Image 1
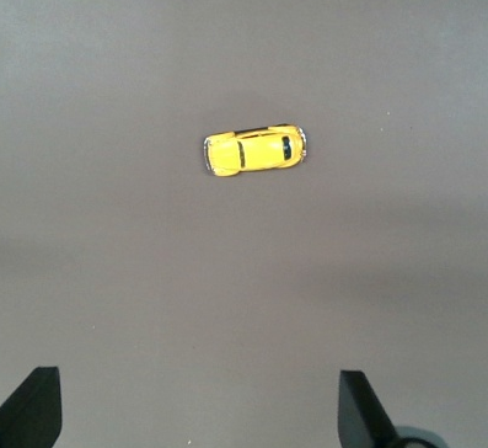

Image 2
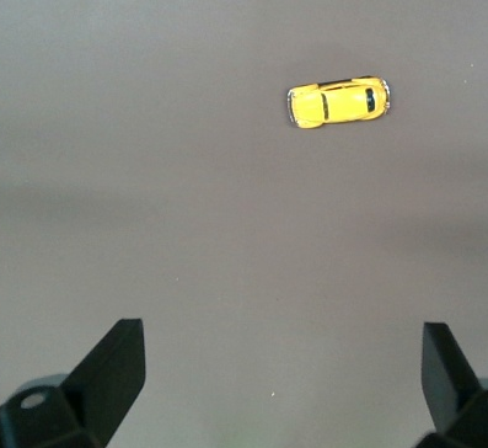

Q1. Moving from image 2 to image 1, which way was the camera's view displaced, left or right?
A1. right

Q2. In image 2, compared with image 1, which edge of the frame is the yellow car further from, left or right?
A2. left

